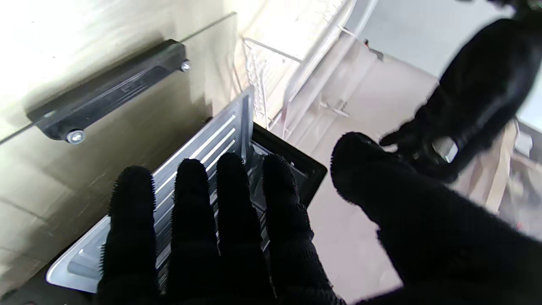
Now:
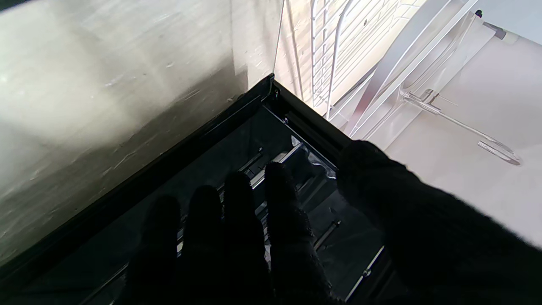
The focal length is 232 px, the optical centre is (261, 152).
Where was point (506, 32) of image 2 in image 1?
[383, 55]
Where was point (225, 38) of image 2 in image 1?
[200, 87]
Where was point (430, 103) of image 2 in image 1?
[342, 110]
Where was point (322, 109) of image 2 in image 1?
[264, 122]
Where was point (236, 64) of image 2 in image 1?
[206, 99]
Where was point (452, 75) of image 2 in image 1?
[354, 88]
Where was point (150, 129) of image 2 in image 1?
[160, 144]
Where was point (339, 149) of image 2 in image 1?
[273, 142]
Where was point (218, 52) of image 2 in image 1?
[197, 95]
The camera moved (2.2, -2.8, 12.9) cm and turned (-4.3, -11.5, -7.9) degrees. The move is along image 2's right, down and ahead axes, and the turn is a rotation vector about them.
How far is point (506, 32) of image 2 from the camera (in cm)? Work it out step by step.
Match in image 1: (383, 55)
Lens distortion: too large to triangulate
Depth ~ 61.6 cm
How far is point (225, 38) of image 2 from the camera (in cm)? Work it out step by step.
Match in image 1: (200, 87)
Lens distortion: small
Corrected for the turn = (200, 87) rotated by (4.3, 11.5, 7.9) degrees = (257, 65)
Shift in x = 257 - 225 = 32 px
Pixels from centre = 257 - 261 = -4 px
Depth = (focal length * move right - pixels from centre * move ahead) / shift = (232 * 2.2 - (-4) * 12.9) / 32 = (510.4 - (-51.6)) / 32 = 562 / 32 = 17.6 cm
